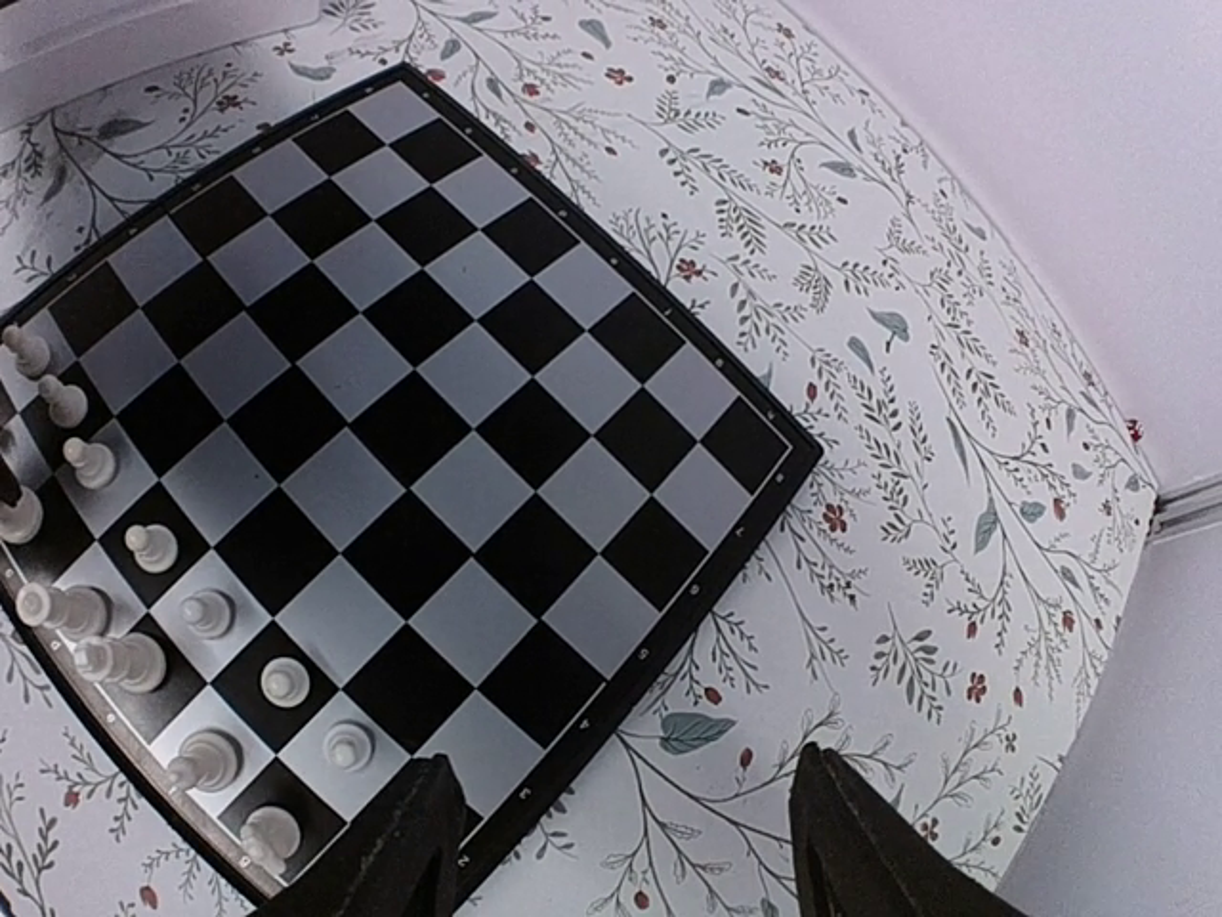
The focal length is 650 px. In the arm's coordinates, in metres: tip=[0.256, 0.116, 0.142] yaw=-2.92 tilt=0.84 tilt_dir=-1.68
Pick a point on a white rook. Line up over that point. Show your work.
White rook: pixel (128, 660)
Going straight down, the gripper lands at: (501, 730)
Error right in the picture ≈ -0.117 m
Error up in the picture ≈ 0.014 m
Picture right, in the arm's axes = (cos(yaw), sin(yaw)) = (cos(-2.92), sin(-2.92)) = (-0.976, -0.220)
Picture up, in the arm's axes = (-sin(yaw), cos(yaw)) = (0.220, -0.976)
Move = error right * picture right + error up * picture up = -0.117 * (-0.976, -0.220) + 0.014 * (0.220, -0.976) = (0.117, 0.012) m
Target = tip + move = (0.256, 0.116) + (0.117, 0.012) = (0.373, 0.128) m
Length of the move = sqrt(0.117^2 + 0.012^2) = 0.118 m
Lined up already (within 0.02 m)? 0.118 >= 0.02, so no
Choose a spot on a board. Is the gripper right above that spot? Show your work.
Board: pixel (468, 469)
Going straight down, the gripper lands at: (501, 730)
Error right in the picture ≈ -0.013 m
Error up in the picture ≈ 0.089 m
Picture right, in the arm's axes = (cos(yaw), sin(yaw)) = (cos(-2.92), sin(-2.92)) = (-0.976, -0.220)
Picture up, in the arm's axes = (-sin(yaw), cos(yaw)) = (0.220, -0.976)
Move = error right * picture right + error up * picture up = -0.013 * (-0.976, -0.220) + 0.089 * (0.220, -0.976) = (0.032, -0.084) m
Target = tip + move = (0.256, 0.116) + (0.032, -0.084) = (0.288, 0.032) m
Length of the move = sqrt(0.032^2 + (-0.084)^2) = 0.090 m
Lined up (within 0.02 m)? 0.090 >= 0.02, so no
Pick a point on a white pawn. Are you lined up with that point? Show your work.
White pawn: pixel (96, 463)
Going straight down, the gripper lands at: (501, 730)
Error right in the picture ≈ -0.146 m
Error up in the picture ≈ 0.076 m
Picture right, in the arm's axes = (cos(yaw), sin(yaw)) = (cos(-2.92), sin(-2.92)) = (-0.976, -0.220)
Picture up, in the arm's axes = (-sin(yaw), cos(yaw)) = (0.220, -0.976)
Move = error right * picture right + error up * picture up = -0.146 * (-0.976, -0.220) + 0.076 * (0.220, -0.976) = (0.159, -0.042) m
Target = tip + move = (0.256, 0.116) + (0.159, -0.042) = (0.415, 0.074) m
Length of the move = sqrt(0.159^2 + (-0.042)^2) = 0.164 m
Lined up (within 0.02 m)? 0.164 >= 0.02, so no
